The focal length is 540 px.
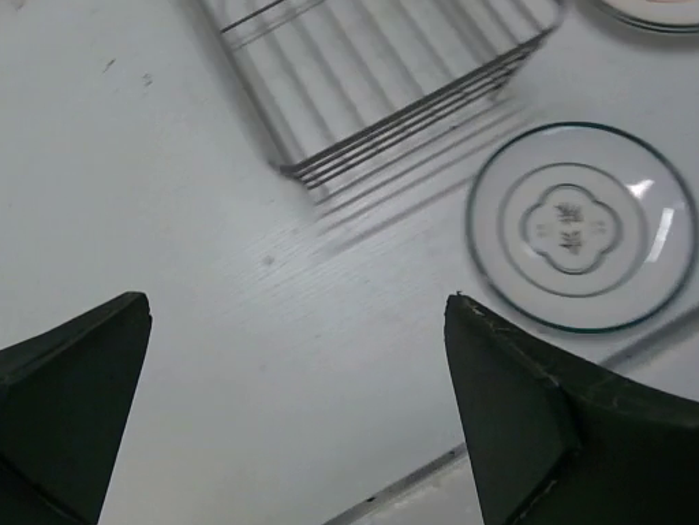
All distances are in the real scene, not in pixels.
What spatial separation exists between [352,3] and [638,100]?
0.282m

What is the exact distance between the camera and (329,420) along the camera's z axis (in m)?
0.449

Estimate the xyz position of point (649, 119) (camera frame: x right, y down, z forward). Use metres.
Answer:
(0.262, -0.125, 0.480)

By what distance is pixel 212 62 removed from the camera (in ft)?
1.749

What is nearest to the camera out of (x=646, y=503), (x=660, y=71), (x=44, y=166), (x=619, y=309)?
(x=646, y=503)

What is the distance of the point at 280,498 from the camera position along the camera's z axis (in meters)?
0.440

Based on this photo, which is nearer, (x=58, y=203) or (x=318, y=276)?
(x=318, y=276)

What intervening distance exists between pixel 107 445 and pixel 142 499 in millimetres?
386

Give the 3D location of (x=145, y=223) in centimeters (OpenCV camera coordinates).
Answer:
(-19.6, -3.7, 50.2)

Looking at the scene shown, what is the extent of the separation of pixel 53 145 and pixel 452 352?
1.738ft

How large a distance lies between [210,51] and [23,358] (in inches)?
20.09

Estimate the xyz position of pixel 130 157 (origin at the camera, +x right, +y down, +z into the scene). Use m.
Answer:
(-0.219, -0.104, 0.519)

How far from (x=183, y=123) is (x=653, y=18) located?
44.6cm

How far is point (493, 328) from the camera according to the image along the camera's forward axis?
11.5 cm

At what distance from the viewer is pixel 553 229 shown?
463mm

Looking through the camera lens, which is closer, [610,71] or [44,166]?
[610,71]

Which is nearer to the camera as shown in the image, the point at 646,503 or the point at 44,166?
the point at 646,503

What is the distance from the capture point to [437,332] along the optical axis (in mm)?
457

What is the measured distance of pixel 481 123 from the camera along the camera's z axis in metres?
0.493

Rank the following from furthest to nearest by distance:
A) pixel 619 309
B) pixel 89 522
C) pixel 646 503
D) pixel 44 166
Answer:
pixel 44 166 > pixel 619 309 > pixel 89 522 > pixel 646 503

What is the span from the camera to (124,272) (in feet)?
1.620

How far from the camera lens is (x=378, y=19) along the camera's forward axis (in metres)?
0.526

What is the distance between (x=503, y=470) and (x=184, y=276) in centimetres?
42.3
